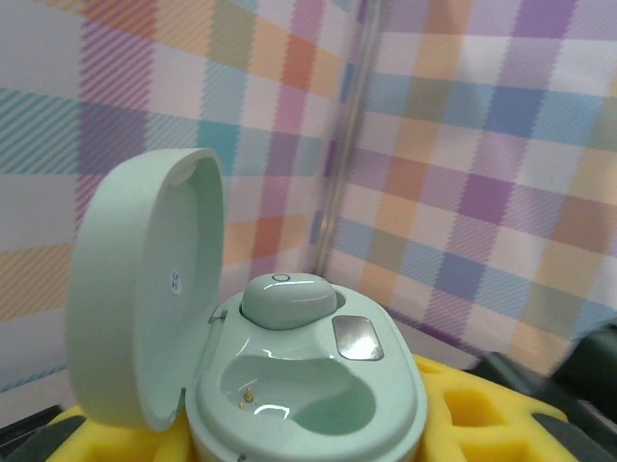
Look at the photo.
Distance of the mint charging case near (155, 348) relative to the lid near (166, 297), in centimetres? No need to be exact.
~1 cm
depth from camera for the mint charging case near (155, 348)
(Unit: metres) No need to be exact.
~0.06 m
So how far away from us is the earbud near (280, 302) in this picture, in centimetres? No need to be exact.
~8 cm
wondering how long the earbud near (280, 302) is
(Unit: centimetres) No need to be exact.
~2 cm
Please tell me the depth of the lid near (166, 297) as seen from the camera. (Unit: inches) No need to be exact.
~3 in
